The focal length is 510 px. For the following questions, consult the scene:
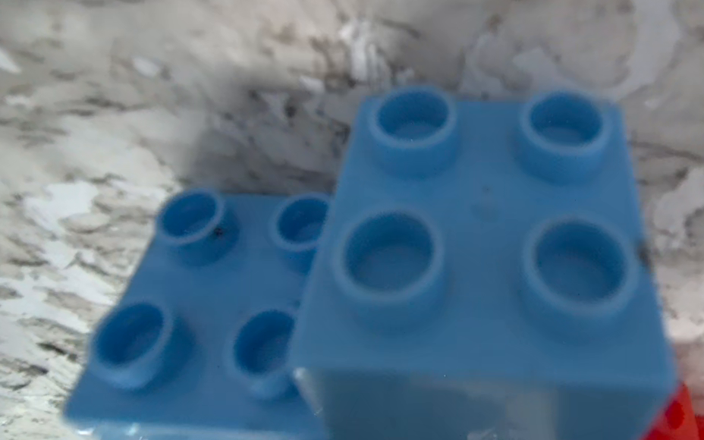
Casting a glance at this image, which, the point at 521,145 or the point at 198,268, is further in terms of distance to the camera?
the point at 198,268

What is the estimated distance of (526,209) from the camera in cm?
5.0

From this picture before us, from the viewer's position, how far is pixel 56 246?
10.8cm

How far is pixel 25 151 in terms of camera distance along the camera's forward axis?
0.086m

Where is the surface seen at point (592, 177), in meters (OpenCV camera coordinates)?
(0.026, -0.004, 0.050)

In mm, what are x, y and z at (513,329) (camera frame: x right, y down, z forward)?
(15, 9, 44)

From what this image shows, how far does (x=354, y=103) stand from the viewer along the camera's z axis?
0.065 meters

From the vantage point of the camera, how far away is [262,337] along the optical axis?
6.8 centimetres

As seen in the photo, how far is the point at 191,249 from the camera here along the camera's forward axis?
0.074 meters

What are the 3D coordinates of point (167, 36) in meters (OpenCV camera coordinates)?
(-0.021, -0.020, 0.063)

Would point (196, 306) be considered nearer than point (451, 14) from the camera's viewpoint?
No

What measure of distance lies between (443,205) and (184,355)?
37mm

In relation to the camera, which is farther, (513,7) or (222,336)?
(222,336)

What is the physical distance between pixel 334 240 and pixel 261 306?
1.8 cm

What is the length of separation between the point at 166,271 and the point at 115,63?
0.084 ft

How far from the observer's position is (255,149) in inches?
2.96

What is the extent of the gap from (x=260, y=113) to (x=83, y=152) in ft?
0.099

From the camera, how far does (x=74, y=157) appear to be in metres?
0.085

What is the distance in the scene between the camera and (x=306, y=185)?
0.079 m

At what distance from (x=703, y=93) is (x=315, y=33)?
0.148 ft
